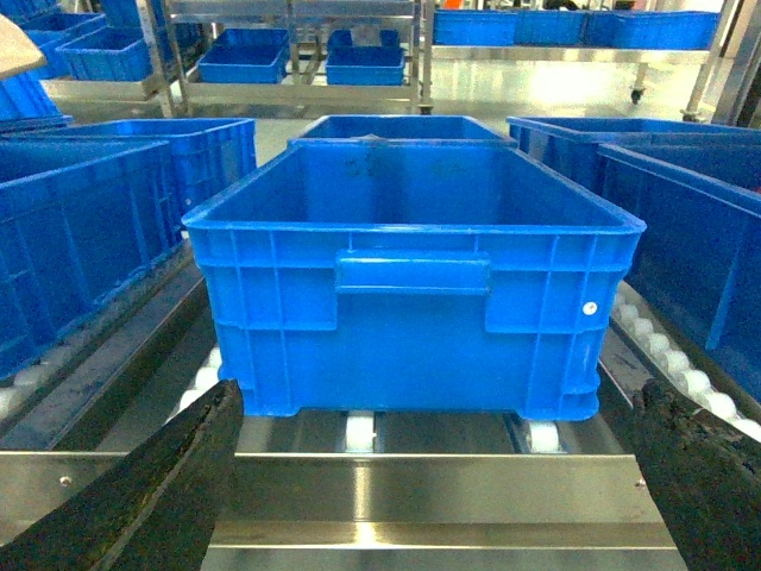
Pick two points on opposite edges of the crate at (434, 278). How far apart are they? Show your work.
Physical span ≈ 29.2 cm
Endpoints: (206, 276), (619, 281)
Span in the image = √((619 − 206)² + (281 − 276)²) = 413 px
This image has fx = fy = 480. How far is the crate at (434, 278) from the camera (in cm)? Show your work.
Distance from the camera = focal length × physical span ÷ span in the image = 480 × 29.2 ÷ 413 = 33.9 cm
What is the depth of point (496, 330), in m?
0.347
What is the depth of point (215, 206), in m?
0.365
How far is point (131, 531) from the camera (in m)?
0.062
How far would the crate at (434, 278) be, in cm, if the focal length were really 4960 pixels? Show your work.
Distance from the camera = focal length × physical span ÷ span in the image = 4960 × 29.2 ÷ 413 = 350.7 cm
